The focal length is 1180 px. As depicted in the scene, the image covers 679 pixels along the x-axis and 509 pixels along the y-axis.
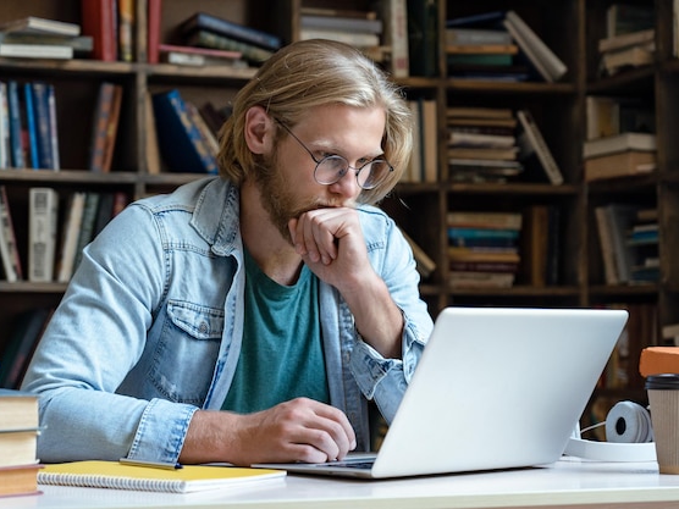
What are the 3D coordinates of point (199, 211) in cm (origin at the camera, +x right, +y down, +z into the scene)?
(-23, -7, 193)

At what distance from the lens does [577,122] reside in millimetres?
3928

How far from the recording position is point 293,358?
1977 millimetres

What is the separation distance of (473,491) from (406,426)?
0.38 feet

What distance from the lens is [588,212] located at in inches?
155

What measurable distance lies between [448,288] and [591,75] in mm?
878

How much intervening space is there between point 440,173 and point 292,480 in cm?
261

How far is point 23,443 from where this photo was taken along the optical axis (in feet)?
3.70

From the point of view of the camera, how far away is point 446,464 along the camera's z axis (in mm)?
1319

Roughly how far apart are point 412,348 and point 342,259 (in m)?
0.18

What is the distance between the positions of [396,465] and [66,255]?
2.41 meters

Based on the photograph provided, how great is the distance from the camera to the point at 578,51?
3924 mm

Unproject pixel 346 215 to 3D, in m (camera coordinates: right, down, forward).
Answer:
(0.01, -0.06, 1.89)

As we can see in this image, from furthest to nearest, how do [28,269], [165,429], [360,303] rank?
[28,269] > [360,303] > [165,429]

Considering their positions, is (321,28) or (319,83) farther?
(321,28)

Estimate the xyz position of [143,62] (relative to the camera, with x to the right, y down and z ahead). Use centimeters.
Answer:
(-59, -57, 353)

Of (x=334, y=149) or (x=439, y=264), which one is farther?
(x=439, y=264)

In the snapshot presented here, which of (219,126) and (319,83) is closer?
(319,83)

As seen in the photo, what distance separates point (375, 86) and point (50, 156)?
1.81 metres

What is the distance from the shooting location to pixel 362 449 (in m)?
2.03

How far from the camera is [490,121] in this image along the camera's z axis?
3928 millimetres

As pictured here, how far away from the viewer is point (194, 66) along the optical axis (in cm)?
357

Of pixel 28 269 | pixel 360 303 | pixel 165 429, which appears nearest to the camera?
pixel 165 429
